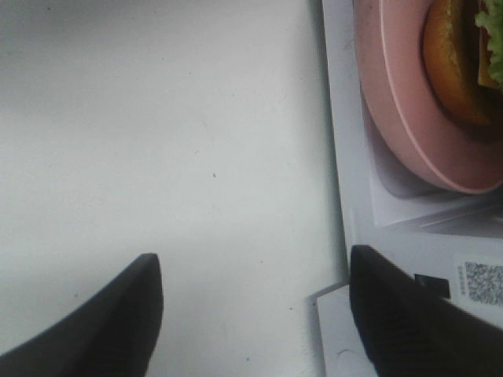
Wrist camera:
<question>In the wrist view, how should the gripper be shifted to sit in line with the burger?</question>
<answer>Move 15.2 centimetres to the right and 6.8 centimetres up to align with the burger.</answer>
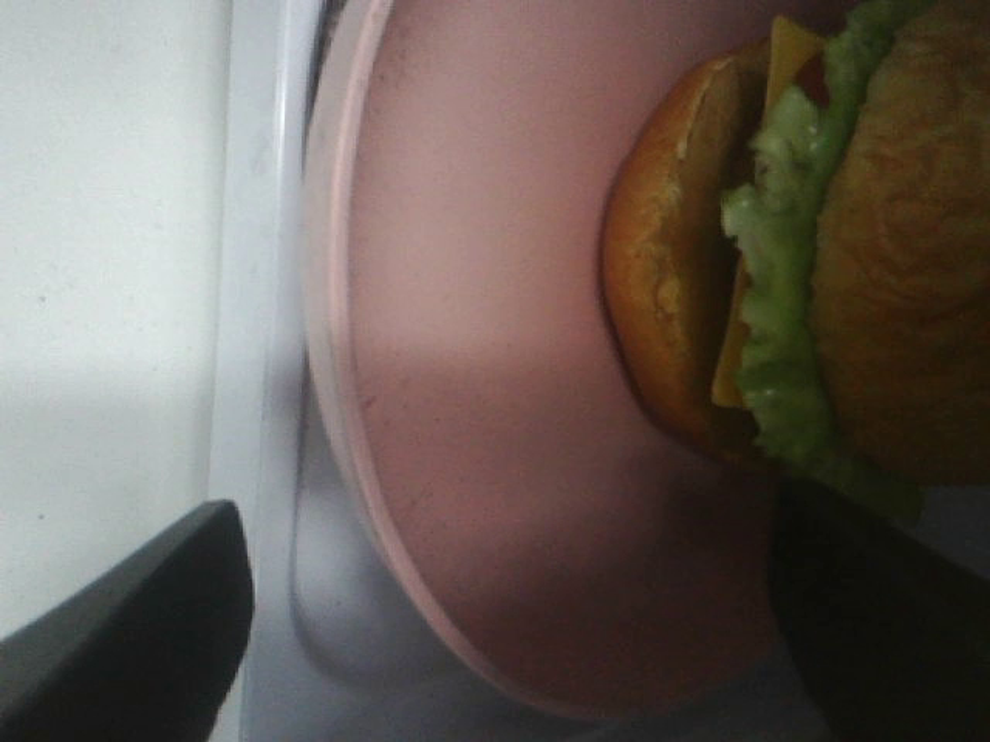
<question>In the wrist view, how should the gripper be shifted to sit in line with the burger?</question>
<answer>Move 5.4 centimetres to the right and 4.0 centimetres up to align with the burger.</answer>
